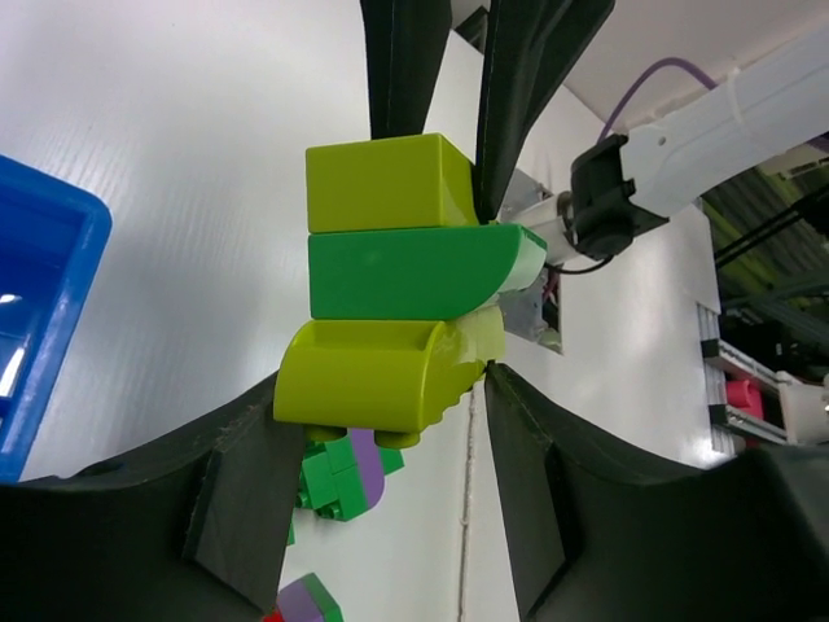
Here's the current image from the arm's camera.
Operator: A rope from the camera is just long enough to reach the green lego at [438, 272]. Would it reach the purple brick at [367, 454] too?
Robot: No
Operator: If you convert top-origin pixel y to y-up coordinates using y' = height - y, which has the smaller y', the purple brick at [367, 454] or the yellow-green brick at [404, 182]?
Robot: The purple brick
